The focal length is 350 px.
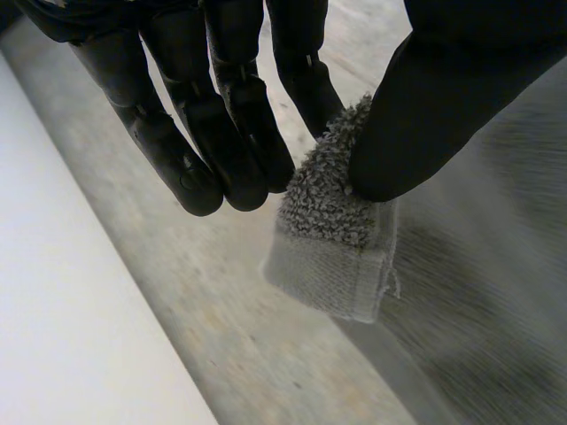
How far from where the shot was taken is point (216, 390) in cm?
49.0

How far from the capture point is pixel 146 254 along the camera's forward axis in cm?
59.7

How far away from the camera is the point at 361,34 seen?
0.555 m

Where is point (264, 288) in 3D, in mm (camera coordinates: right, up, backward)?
(-29, -107, -511)

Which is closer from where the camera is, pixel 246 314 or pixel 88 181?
pixel 246 314

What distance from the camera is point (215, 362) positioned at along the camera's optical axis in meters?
0.502

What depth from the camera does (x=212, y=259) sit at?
0.552m

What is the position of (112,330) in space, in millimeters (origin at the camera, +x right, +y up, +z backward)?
(-245, -165, -494)

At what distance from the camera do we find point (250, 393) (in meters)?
0.474

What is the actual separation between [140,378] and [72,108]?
624 mm

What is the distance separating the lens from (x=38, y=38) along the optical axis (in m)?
0.892

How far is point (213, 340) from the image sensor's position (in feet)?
1.682

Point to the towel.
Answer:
(342, 238)

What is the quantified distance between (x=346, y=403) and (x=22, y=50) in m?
1.111

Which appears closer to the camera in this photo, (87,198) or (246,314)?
(246,314)

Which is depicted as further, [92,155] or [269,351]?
[92,155]

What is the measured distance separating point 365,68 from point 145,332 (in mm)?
532

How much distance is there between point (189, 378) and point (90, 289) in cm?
20.1
